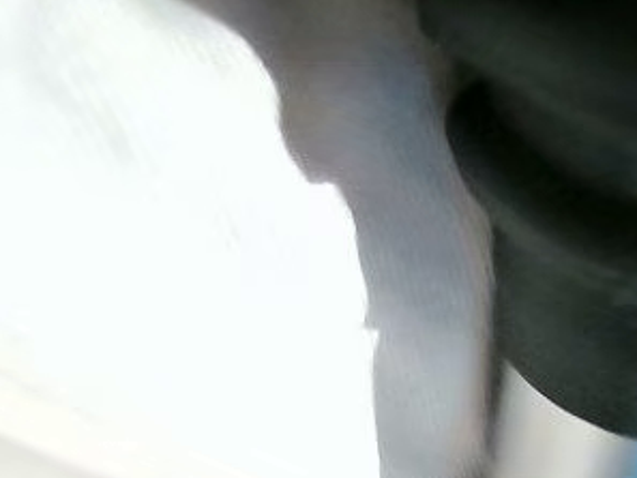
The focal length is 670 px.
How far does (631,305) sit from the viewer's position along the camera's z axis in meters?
0.065

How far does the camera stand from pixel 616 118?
0.194 feet

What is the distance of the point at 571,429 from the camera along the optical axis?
82 millimetres

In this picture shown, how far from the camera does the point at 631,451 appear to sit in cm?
7.9

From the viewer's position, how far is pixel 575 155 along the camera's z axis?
6.3 centimetres

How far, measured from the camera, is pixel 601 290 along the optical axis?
66 millimetres

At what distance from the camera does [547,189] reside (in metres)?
0.066
